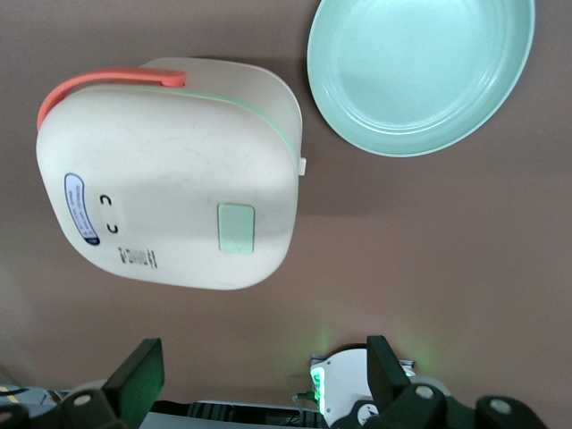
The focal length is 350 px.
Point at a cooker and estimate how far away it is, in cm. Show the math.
Position in the image: (171, 179)
Edge pixels: (37, 162), (298, 180)
Apparent size = sqrt((298 - 37)^2 + (180 - 162)^2) = 262 px
Physical size: about 18.1 cm
Depth = focal length * physical size / apparent size = 350 * 18.1 / 262 = 24.2 cm
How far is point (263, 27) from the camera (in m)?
0.34
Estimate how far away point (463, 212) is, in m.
0.44
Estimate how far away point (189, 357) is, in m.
0.68
